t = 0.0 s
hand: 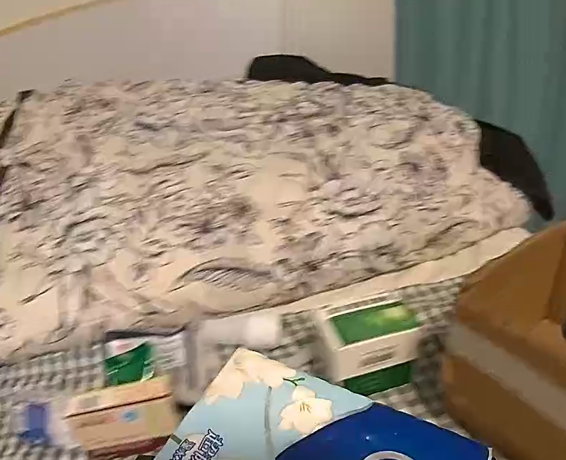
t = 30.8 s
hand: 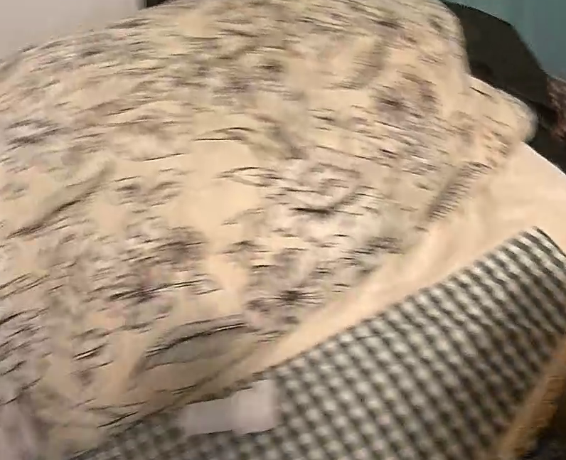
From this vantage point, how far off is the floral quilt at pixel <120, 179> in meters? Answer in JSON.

{"value_m": 0.443}

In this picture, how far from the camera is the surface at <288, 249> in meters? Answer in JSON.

{"value_m": 0.454}

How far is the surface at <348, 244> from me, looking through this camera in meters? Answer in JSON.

{"value_m": 0.475}

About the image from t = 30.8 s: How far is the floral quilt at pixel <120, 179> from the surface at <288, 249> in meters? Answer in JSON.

{"value_m": 0.194}

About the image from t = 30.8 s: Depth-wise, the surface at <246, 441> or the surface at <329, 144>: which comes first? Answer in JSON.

{"value": "surface at <246, 441>"}

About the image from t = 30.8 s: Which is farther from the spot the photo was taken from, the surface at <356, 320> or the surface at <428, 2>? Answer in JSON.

{"value": "surface at <428, 2>"}

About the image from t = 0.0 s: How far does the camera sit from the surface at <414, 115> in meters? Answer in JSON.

{"value_m": 0.807}

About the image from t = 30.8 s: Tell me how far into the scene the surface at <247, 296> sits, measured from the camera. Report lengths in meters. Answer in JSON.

{"value_m": 0.433}

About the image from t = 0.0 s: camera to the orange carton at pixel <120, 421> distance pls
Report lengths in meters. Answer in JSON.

{"value_m": 0.348}

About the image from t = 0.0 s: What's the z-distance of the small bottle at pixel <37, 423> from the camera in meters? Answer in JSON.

{"value_m": 0.359}

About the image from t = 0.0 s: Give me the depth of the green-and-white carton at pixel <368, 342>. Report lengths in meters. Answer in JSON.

{"value_m": 0.391}

